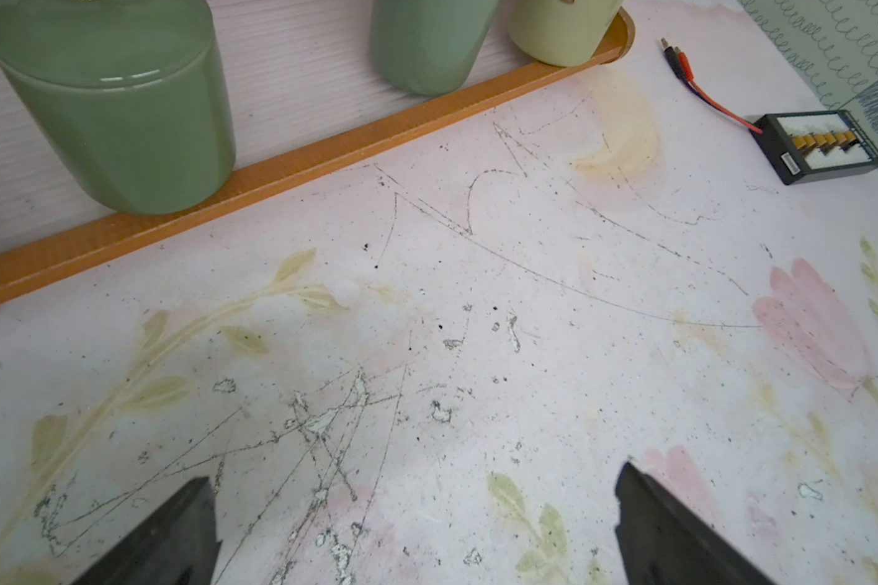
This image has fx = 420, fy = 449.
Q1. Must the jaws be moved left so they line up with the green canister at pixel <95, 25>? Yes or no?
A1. yes

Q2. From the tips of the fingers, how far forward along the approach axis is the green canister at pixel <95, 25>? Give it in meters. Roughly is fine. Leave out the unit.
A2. 0.10

